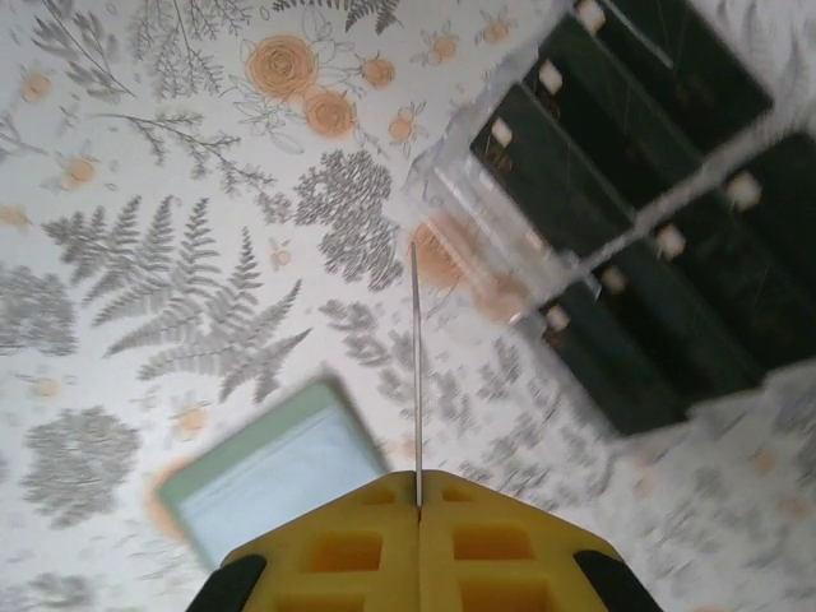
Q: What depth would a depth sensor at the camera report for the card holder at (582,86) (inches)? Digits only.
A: 9
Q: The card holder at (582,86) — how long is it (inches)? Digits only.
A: 3
